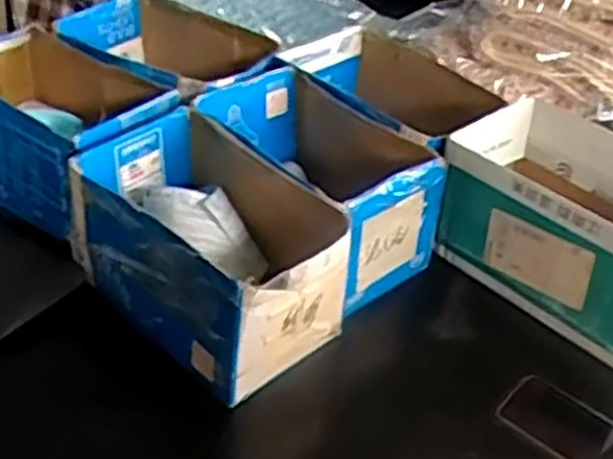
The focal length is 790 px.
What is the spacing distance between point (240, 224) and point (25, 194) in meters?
0.282

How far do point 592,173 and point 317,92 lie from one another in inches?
14.18

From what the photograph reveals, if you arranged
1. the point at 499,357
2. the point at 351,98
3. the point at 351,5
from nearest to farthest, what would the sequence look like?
1. the point at 499,357
2. the point at 351,98
3. the point at 351,5

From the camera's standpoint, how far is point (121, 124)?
926mm

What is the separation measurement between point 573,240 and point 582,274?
38 millimetres

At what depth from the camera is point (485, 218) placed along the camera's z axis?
914 mm

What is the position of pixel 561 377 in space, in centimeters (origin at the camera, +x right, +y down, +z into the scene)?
(28.7, 16.7, 88.2)

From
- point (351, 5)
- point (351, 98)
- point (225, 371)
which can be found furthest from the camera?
point (351, 5)

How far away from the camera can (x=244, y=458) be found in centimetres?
73.5

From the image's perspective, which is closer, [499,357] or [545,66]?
[499,357]

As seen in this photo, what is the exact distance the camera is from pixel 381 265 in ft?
3.011

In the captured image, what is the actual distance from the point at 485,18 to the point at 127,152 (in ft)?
2.200

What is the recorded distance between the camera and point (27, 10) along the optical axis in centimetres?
163.5

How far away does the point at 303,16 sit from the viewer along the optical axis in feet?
5.047

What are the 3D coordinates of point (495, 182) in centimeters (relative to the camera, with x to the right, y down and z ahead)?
(21.1, -5.3, 87.7)

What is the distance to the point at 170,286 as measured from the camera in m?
0.775

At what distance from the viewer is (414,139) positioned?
3.062 ft

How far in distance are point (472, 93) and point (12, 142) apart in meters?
0.590

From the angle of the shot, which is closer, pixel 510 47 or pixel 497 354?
pixel 497 354

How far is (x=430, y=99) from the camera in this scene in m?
1.131

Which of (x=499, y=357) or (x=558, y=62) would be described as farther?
(x=558, y=62)

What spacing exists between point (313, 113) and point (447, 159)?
20.9 cm

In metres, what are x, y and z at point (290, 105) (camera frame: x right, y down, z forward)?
(-0.021, -0.164, 1.057)
